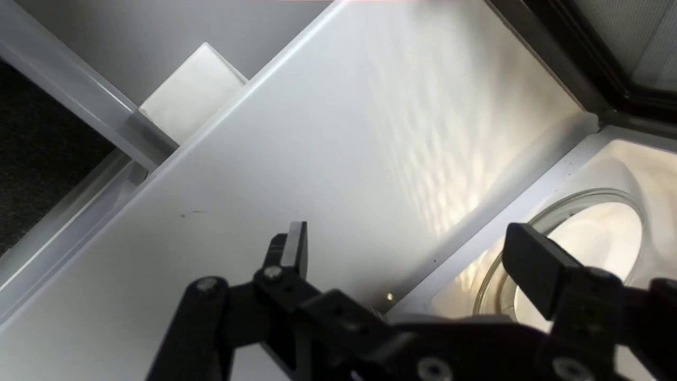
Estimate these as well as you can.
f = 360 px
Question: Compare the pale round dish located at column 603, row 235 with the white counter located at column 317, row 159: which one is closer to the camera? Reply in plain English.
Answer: The white counter is in front.

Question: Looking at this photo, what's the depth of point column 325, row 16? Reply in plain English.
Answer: It's about 12 inches away.

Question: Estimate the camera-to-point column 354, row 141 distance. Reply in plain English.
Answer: Its depth is about 14 inches.

